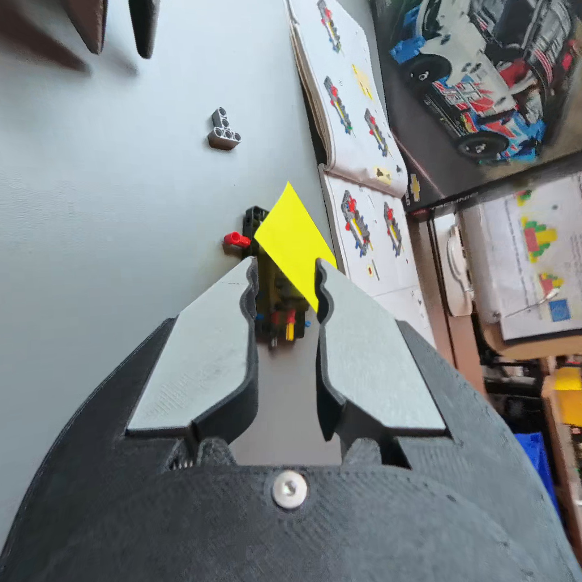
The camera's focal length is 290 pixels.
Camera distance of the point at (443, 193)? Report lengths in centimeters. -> Its depth is about 39.5 centimeters.
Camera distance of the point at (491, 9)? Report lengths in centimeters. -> Its depth is about 36.9 centimeters.
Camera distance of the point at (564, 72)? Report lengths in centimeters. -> Its depth is about 31.9 centimeters.
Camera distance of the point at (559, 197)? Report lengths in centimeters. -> Its depth is about 42.9 centimeters.
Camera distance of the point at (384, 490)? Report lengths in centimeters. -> Its depth is about 5.0 centimeters.
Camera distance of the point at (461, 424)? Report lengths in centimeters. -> Its depth is about 6.5 centimeters.
